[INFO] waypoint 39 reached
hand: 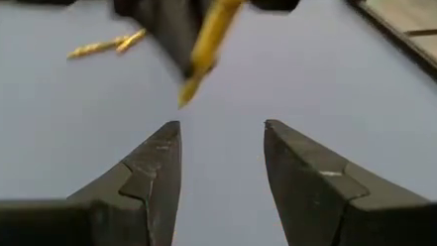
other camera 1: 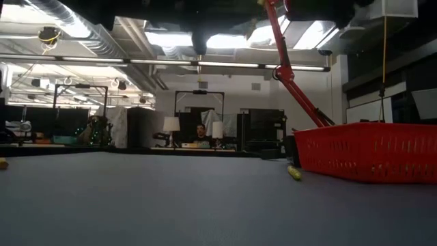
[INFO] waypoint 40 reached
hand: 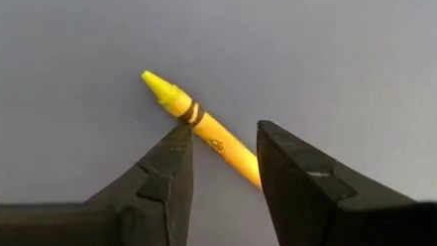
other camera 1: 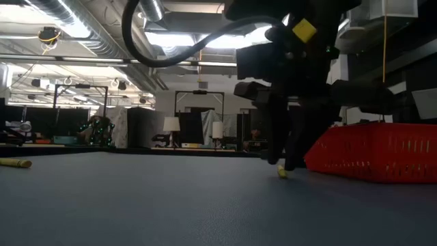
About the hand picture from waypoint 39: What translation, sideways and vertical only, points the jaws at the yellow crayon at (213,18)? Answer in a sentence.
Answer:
Lining the jaws up with the yellow crayon at (213,18) requires a translation of 0 centimetres left and 4 centimetres up.
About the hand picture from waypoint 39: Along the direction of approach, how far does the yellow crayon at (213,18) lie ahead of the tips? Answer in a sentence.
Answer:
The fingertips would draw level with the yellow crayon at (213,18) after a forward move of 2 centimetres.
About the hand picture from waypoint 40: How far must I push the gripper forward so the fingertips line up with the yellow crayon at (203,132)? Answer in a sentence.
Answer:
The axial distance from the jaws to the yellow crayon at (203,132) is 1 centimetre.
